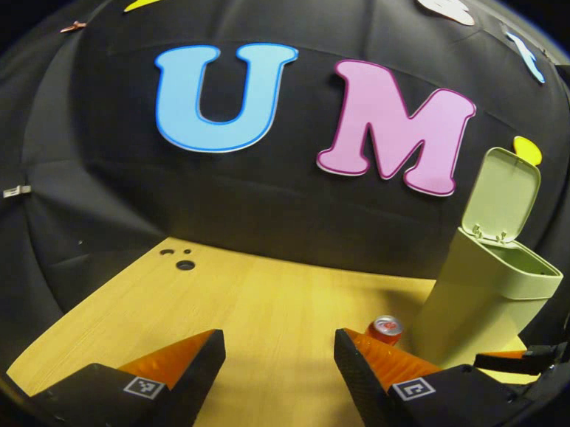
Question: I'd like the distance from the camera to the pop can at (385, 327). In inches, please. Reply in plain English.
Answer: The distance between the lens and the pop can at (385, 327) is 12.7 inches.

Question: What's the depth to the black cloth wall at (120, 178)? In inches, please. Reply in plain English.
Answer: The depth of the black cloth wall at (120, 178) is 22.5 inches.

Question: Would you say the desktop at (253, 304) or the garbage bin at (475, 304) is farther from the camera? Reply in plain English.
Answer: Of the desktop at (253, 304) and the garbage bin at (475, 304), the one farther from the camera is the desktop.

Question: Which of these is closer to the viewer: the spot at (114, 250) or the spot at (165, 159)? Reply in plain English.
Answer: Of the spot at (114, 250) and the spot at (165, 159), the shallower in depth is the spot at (165, 159).

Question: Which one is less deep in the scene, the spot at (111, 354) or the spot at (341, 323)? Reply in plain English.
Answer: The spot at (111, 354) and the spot at (341, 323) differ in depth, and the closer of them is the spot at (111, 354).

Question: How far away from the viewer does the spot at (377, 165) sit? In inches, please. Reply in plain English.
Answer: The photo places the spot at (377, 165) at a depth of 20.0 inches.

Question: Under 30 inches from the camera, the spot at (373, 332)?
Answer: yes

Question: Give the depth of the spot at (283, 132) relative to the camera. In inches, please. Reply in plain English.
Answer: The spot at (283, 132) appears at a camera distance of 19.9 inches.

